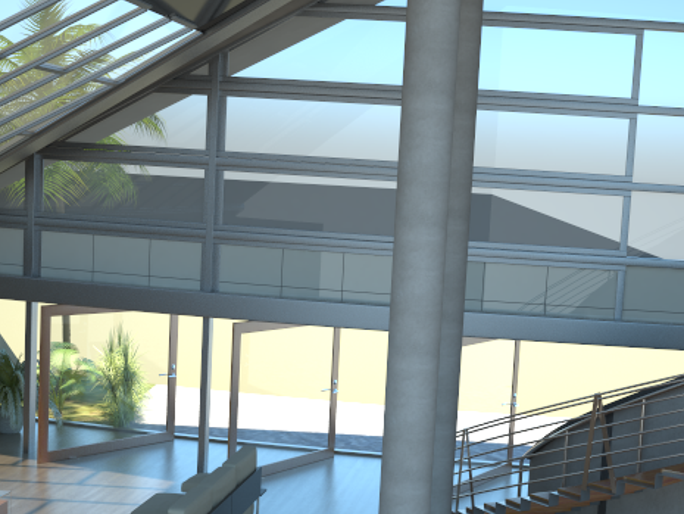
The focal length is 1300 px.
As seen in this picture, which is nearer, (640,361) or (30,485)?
(30,485)

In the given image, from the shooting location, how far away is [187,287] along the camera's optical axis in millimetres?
16261

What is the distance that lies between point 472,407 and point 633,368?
1271 cm

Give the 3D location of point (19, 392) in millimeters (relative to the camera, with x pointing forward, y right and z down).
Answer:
(18424, -4447, 1889)

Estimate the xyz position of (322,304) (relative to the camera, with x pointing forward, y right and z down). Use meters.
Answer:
(15.57, -0.22, 0.56)

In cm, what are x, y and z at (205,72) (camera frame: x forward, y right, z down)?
(1607, -163, -220)

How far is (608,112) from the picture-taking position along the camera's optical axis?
15209mm

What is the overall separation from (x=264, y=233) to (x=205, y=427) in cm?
253

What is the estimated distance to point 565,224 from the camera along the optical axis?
15.4m

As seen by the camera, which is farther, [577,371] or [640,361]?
[640,361]

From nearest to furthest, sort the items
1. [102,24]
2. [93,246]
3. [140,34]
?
[102,24] < [140,34] < [93,246]

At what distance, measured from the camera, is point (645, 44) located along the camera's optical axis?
15150 mm

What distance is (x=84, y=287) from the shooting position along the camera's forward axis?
53.6 ft

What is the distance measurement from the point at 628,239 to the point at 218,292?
16.3ft

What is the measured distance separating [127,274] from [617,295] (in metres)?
6.04

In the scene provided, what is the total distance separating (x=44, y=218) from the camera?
16747 millimetres

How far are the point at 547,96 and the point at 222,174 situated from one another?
13.2 feet

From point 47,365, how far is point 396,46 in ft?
19.0

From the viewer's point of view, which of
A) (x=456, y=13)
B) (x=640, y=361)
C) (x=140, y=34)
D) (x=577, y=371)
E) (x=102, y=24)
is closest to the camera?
(x=456, y=13)

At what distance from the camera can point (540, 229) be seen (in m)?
15.4

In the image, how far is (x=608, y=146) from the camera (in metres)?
15.3

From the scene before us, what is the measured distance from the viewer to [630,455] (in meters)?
11.7

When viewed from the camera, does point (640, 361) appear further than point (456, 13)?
Yes
